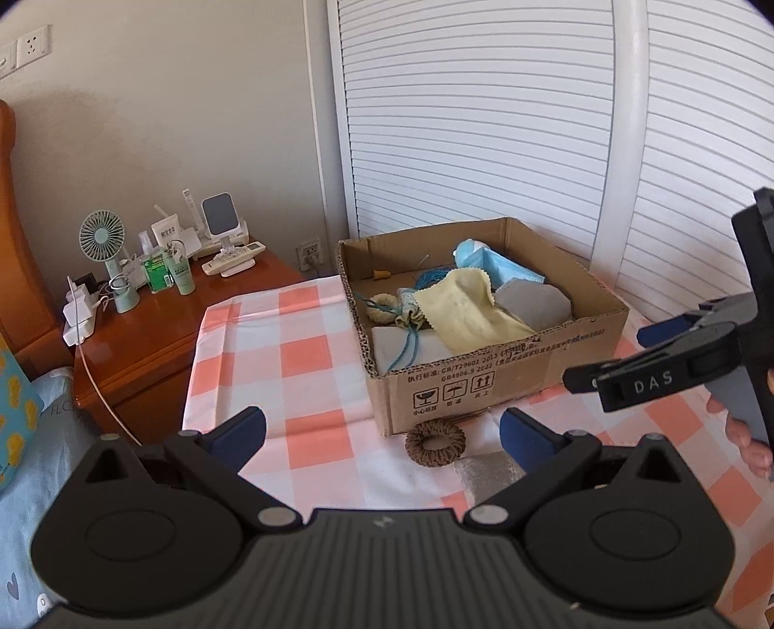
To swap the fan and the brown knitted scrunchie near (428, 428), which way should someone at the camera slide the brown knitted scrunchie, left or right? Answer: left
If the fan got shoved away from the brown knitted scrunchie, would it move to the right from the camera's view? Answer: no
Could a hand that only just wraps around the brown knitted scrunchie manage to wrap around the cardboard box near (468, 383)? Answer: no
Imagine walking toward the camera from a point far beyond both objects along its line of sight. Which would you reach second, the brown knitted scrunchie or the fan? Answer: the brown knitted scrunchie
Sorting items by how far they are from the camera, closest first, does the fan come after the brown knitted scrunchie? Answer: yes
